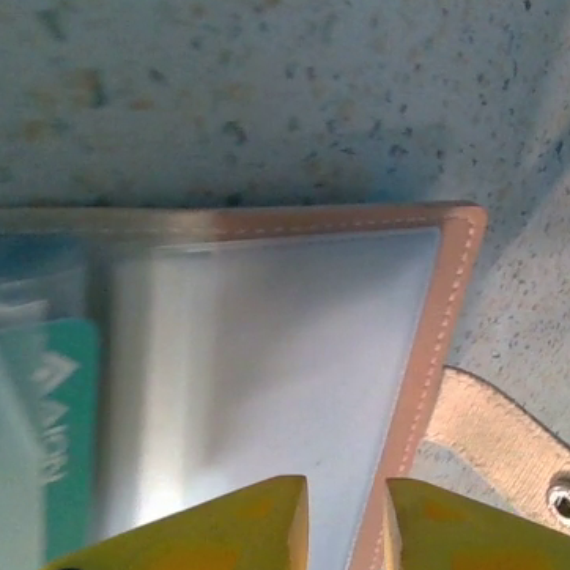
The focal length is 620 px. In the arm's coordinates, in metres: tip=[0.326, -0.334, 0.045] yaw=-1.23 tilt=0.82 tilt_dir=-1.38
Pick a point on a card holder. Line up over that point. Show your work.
Card holder: pixel (276, 344)
Spot straight below the gripper: (261, 440)
Offset right in the image: about 0.004 m
Offset up in the image: about 0.019 m
Image right, in the arm's axes = (cos(yaw), sin(yaw)) = (cos(-1.23), sin(-1.23)) = (0.334, -0.942)
Image up, in the arm's axes = (-sin(yaw), cos(yaw)) = (0.942, 0.334)
Move = offset right * image right + offset up * image up = 0.004 * (0.334, -0.942) + 0.019 * (0.942, 0.334) = (0.019, 0.003) m
Goal = tip + move = (0.326, -0.334) + (0.019, 0.003) = (0.345, -0.331) m
Length of the move = sqrt(0.019^2 + 0.003^2) = 0.019 m
Lined up already (within 0.02 m)? 0.019 < 0.02, so yes
